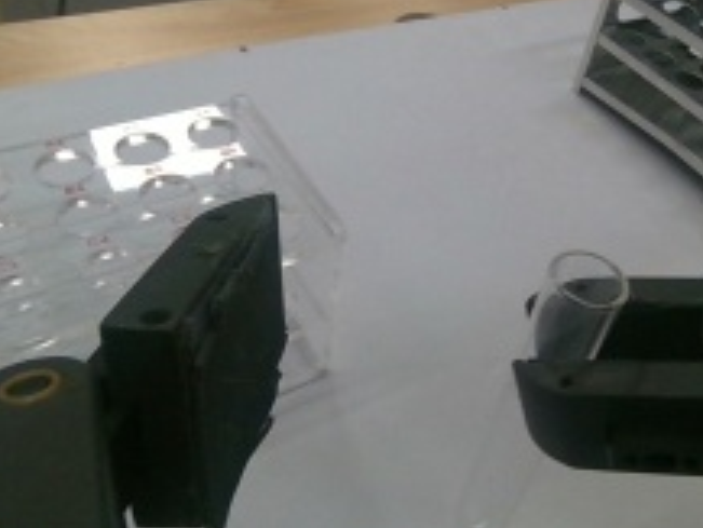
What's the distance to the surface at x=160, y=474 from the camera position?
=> About 0.075 meters from the camera.
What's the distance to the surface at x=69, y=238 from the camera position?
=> About 0.206 meters from the camera.
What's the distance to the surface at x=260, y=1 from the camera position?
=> About 0.500 meters from the camera.
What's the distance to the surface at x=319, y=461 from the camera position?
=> About 0.242 meters from the camera.
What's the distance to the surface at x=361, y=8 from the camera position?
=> About 0.510 meters from the camera.
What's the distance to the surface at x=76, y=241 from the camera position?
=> About 0.205 meters from the camera.
